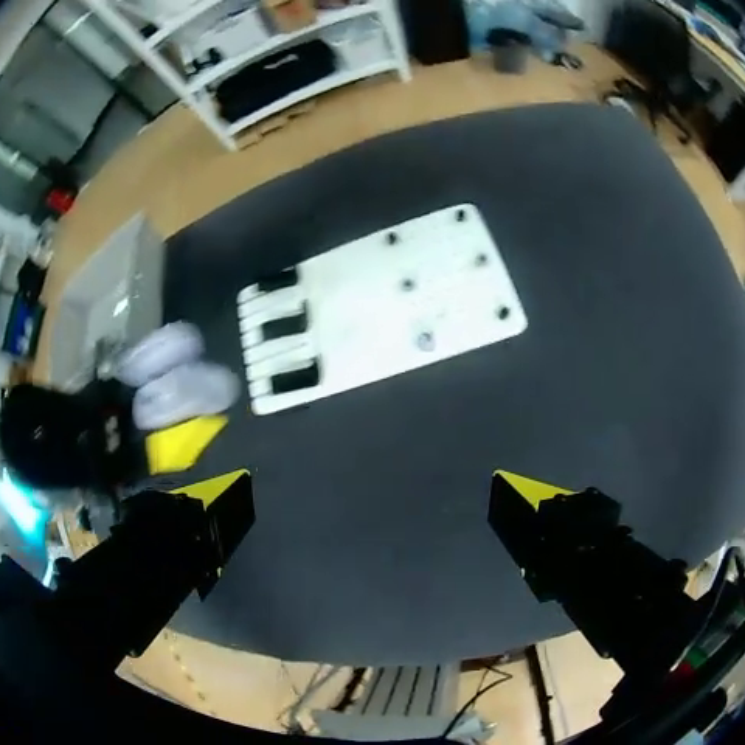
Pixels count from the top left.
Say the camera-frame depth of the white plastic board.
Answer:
In camera coordinates, the white plastic board has a depth of 32.5cm.
